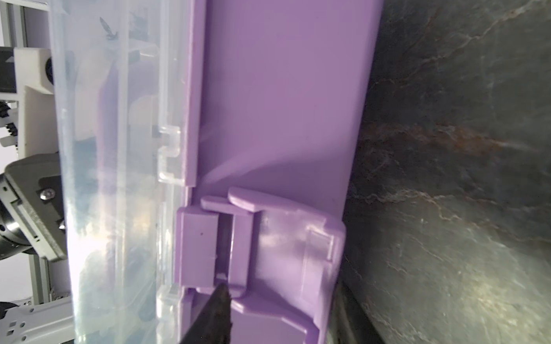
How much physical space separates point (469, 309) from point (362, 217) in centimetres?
6.9

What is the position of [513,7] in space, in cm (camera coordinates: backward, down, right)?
(-9.5, -5.9, 9.1)

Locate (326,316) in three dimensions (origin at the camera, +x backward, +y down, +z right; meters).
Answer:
(-0.093, 0.045, 0.017)

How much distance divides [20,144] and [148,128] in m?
0.16

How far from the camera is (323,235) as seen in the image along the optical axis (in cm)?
8.6

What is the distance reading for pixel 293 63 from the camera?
85 millimetres

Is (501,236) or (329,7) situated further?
(501,236)

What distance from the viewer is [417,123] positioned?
136 mm

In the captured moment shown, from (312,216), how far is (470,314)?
0.09 meters

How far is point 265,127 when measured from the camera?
0.294ft

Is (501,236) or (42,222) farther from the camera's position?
(42,222)

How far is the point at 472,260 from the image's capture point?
11.7cm

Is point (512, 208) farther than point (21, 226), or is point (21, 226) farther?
point (21, 226)

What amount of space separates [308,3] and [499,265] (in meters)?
0.12

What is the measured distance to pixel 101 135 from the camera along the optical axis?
10.1cm

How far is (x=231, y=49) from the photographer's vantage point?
3.26 inches

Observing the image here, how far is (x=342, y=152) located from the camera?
92mm

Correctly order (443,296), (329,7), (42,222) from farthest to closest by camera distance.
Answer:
1. (42,222)
2. (443,296)
3. (329,7)

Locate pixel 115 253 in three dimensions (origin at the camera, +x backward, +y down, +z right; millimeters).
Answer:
(-114, 32, -67)

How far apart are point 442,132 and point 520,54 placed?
39 mm

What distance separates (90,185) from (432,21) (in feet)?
0.56

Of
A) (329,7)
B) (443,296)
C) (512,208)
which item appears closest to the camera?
(329,7)

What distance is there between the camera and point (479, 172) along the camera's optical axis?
111 millimetres
